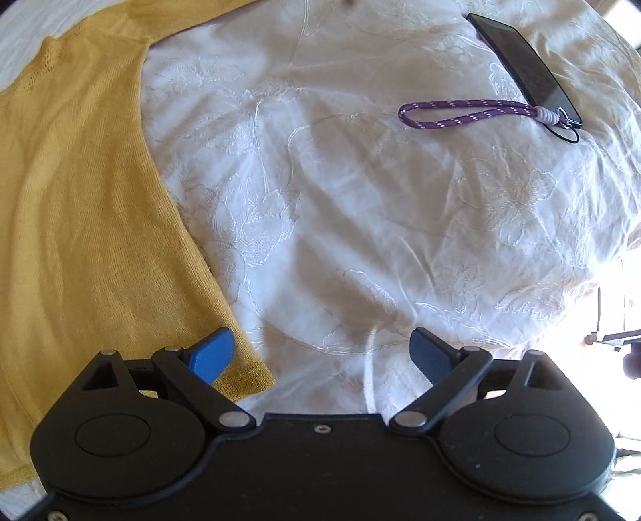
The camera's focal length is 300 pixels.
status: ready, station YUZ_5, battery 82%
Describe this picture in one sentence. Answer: A black gripper with blue finger pads is held over a white embroidered bedcover, on which lie a yellow knitted garment and a dark phone with a corded strap.
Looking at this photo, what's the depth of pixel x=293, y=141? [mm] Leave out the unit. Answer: 195
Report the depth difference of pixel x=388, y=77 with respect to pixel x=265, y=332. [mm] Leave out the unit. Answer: 36
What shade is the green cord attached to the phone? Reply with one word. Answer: Purple
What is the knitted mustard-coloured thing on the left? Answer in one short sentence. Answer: It is a piece of clothing that looks like a sweater.
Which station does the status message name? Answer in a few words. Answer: Station YUZ_5
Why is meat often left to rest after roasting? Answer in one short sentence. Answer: Resting helps the meat hold on to its juices when it is cut.
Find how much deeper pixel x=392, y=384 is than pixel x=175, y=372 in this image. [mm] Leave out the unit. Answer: 92
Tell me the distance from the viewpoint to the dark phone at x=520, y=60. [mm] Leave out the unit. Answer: 189
